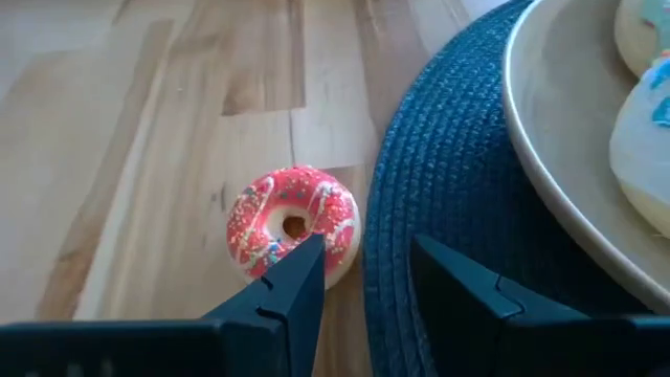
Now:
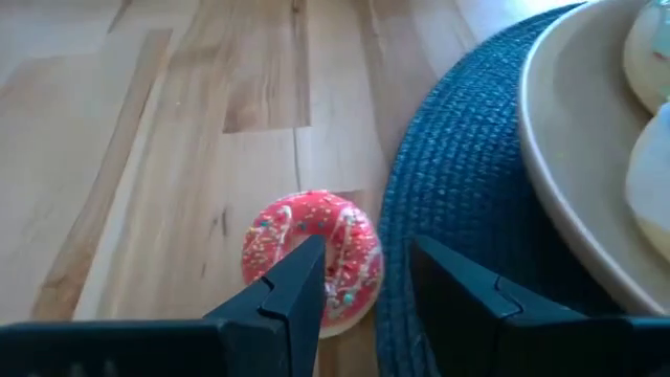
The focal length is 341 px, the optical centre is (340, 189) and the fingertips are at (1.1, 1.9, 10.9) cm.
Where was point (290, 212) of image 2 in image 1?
[272, 182]
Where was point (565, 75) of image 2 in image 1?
[554, 48]
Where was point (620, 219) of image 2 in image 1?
[604, 185]
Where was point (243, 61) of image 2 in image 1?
[241, 47]
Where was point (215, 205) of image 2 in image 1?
[214, 183]
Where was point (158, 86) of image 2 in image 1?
[160, 73]
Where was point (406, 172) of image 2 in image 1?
[397, 147]
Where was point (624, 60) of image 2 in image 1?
[615, 28]
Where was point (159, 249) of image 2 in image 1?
[163, 224]
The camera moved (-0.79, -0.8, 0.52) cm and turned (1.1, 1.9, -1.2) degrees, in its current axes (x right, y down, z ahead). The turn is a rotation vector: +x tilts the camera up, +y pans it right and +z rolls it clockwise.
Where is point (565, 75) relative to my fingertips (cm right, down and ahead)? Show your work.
In image 1: (554, 48)
Lens distortion: small
Corrected for the turn = (554, 48) rotated by (-1.1, -1.9, 1.2) degrees = (540, 63)
Parallax in x = 540 - 565 = -25 px
Pixels from centre = 540 - 340 = 200 px
Depth = (focal length * move right - pixels from centre * move ahead) / parallax = (341 * (-0.79) - 200 * 0.52) / (-25) = (-269.39 - 104) / (-25) = -373.39 / (-25) = 14.9 cm
Right of the camera: about 10.0 cm
Down from the camera: about -5.0 cm
Offset = (right, down, depth) - fingertips = (10.0, -5.0, 14.9) - (1.1, 1.9, 10.9) = (8.9, -6.9, 4.0) cm
Between the fingers? no
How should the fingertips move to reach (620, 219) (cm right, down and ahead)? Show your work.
In image 1: (604, 185)
Lens distortion: small
Corrected for the turn = (604, 185) rotated by (-1.1, -1.9, 1.2) degrees = (586, 197)
Parallax in x = 586 - 620 = -34 px
Pixels from centre = 586 - 340 = 246 px
Depth = (focal length * move right - pixels from centre * move ahead) / parallax = (341 * (-0.79) - 246 * 0.52) / (-34) = (-269.39 - 127.92) / (-34) = -397.31 / (-34) = 11.7 cm
Right of the camera: about 9.8 cm
Down from the camera: about 1.0 cm
Offset = (right, down, depth) - fingertips = (9.8, 1.0, 11.7) - (1.1, 1.9, 10.9) = (8.7, -0.9, 0.8) cm
Between the fingers? no
